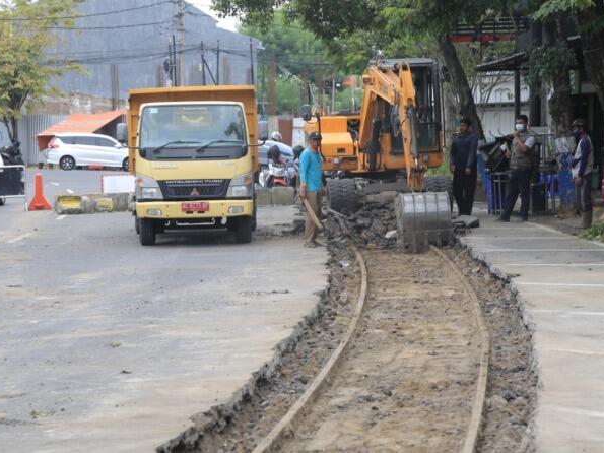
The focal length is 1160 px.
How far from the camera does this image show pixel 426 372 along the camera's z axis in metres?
9.72

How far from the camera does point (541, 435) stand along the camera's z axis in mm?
7177

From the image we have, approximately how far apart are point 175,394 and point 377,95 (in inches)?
601

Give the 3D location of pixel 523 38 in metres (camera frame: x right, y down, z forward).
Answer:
(5.20, -4.43, 27.28)

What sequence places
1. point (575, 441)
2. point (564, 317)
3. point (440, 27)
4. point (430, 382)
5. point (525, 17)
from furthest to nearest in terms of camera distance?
point (525, 17) > point (440, 27) > point (564, 317) > point (430, 382) > point (575, 441)

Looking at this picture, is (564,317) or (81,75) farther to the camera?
(81,75)

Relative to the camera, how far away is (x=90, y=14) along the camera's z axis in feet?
245

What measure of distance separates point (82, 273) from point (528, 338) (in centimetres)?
792

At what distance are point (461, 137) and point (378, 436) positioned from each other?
15.3 meters

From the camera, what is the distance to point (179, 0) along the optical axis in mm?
50368

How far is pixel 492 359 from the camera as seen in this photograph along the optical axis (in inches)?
399

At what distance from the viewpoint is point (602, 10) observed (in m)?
19.0

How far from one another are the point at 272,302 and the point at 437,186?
11531 mm

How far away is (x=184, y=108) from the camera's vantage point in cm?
2010

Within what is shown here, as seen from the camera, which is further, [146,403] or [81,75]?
[81,75]

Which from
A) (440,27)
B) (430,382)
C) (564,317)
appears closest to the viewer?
(430,382)

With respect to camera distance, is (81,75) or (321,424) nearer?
(321,424)

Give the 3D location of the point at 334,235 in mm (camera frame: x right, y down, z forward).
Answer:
(600, 159, 21464)

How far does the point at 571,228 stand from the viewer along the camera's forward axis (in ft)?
69.3

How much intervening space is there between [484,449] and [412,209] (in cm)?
1155

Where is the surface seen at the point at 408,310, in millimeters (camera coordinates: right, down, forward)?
(1204, 946, 13121)

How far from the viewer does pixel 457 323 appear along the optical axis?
12102 mm

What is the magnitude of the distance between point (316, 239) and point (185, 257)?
111 inches
